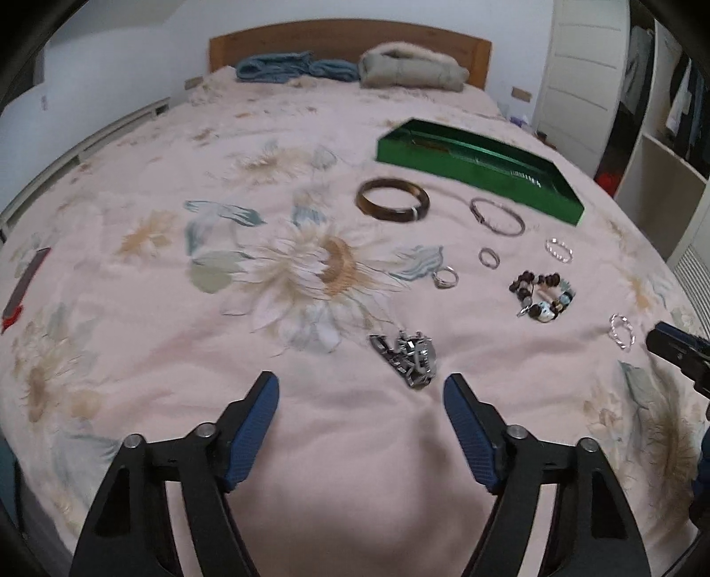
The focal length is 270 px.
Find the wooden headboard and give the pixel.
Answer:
[350,39]

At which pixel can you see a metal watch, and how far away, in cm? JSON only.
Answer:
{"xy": [410, 359], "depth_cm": 15.4}

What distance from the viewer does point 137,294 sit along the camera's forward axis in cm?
16.3

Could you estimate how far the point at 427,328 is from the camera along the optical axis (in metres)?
0.168

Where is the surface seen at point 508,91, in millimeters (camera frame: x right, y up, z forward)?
(1042, 1494, 1285)

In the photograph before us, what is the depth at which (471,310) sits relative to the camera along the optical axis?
0.179 m

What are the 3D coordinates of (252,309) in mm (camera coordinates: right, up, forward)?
(-69, -5, 164)

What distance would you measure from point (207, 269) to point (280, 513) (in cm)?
17.1

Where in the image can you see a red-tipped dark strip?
[24, 284]

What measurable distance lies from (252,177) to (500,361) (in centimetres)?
32.0

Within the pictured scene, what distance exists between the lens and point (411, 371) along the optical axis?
0.149 m

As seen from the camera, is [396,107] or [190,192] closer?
[190,192]

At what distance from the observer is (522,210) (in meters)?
0.290

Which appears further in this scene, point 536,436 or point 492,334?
point 492,334

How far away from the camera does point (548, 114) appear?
1.245 m

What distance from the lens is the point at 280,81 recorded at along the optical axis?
1048mm

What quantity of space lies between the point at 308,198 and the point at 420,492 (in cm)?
26.1

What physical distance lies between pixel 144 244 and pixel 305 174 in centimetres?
19.7

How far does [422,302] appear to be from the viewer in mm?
180

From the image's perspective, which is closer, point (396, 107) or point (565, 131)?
point (396, 107)
